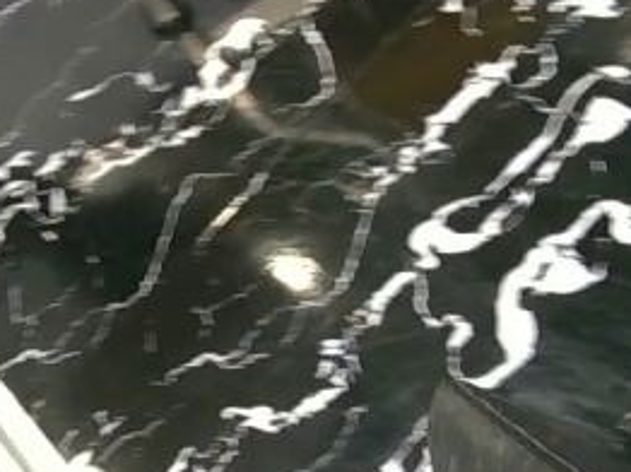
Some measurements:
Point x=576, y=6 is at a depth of 39.7 cm.
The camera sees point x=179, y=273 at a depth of 41.1 cm.
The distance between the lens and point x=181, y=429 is 39.1 cm.
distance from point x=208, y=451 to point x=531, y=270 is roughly 14.6 cm
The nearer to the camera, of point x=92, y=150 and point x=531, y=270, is point x=531, y=270.
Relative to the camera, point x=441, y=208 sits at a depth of 38.9 cm.
